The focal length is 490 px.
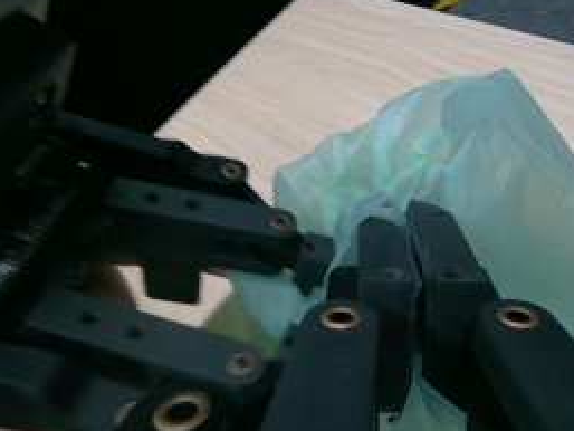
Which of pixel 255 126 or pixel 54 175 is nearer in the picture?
pixel 54 175

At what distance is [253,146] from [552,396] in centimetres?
42.7

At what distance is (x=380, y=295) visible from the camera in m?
0.077

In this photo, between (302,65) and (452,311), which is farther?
(302,65)

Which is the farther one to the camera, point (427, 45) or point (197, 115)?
point (197, 115)

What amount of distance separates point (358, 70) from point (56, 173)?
0.375 m

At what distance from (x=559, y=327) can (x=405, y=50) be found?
0.427 m

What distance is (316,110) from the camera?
1.488ft

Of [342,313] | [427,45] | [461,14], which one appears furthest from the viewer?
[461,14]

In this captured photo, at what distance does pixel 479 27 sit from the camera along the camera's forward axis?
41.9 centimetres

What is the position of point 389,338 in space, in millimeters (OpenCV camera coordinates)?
(17, 20, 79)

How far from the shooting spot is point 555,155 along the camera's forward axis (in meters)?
0.147

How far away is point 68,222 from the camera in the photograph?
0.125 meters

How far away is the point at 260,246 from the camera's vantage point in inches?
5.26

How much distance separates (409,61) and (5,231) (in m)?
0.392

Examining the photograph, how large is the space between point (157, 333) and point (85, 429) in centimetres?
2.2

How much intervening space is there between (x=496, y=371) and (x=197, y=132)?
0.479 meters

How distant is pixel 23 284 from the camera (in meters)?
0.110

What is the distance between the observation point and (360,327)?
0.219ft

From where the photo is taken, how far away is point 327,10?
0.535 m

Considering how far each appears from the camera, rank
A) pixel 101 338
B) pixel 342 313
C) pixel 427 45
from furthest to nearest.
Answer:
1. pixel 427 45
2. pixel 101 338
3. pixel 342 313

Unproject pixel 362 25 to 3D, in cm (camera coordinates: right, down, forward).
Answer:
(7.9, -19.7, 49.2)

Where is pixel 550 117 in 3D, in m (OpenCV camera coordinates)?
(0.198, -0.074, 0.339)
